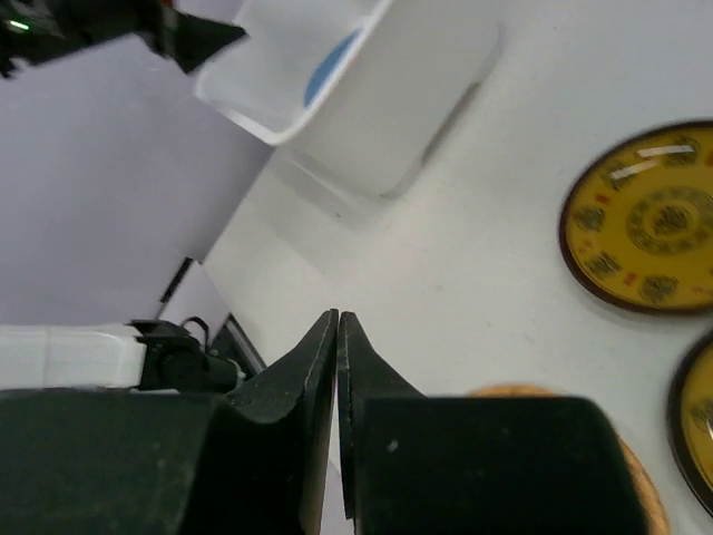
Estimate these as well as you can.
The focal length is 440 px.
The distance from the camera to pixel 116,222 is 71cm.
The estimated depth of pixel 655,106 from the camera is 35cm.
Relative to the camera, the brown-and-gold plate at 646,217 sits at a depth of 32cm.
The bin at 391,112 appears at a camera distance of 42cm.
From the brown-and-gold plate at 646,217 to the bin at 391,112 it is 24cm.
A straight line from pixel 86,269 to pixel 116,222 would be 10cm long.
